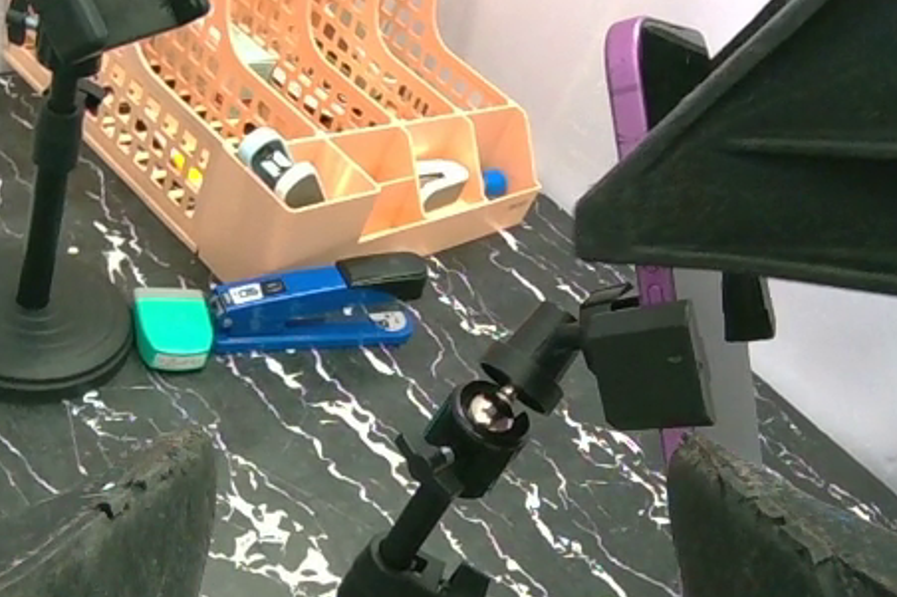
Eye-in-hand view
1. Sweeping your gaze from the left side of the picture, which of the blue stapler or the teal eraser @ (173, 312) would you notice earlier?
A) the teal eraser
B) the blue stapler
A
2. Picture this frame reflected across its vertical center line. On which side of the blue stapler, right or left, does the teal eraser land?
A) right
B) left
A
